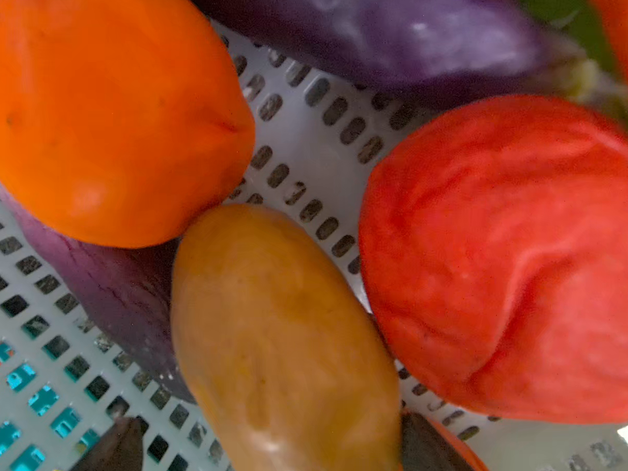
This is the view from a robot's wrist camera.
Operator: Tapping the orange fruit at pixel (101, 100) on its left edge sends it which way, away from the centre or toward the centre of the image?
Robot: toward the centre
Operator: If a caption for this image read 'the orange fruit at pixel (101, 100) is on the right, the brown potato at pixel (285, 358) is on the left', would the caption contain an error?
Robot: yes
